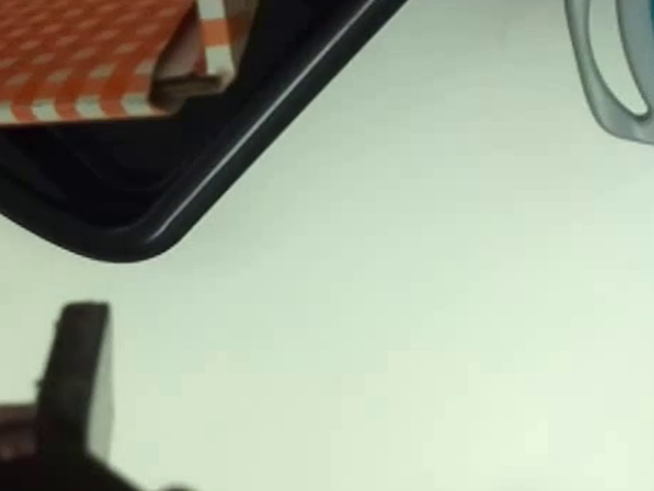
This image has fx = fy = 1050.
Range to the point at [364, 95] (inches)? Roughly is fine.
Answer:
14 inches
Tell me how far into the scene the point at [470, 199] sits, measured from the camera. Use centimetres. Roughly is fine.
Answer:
35 centimetres
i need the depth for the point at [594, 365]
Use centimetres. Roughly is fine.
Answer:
37 centimetres
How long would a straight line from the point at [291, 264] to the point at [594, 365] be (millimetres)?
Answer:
106 millimetres
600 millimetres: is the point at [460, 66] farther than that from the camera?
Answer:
No
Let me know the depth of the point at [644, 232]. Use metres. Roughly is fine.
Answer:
0.35 metres
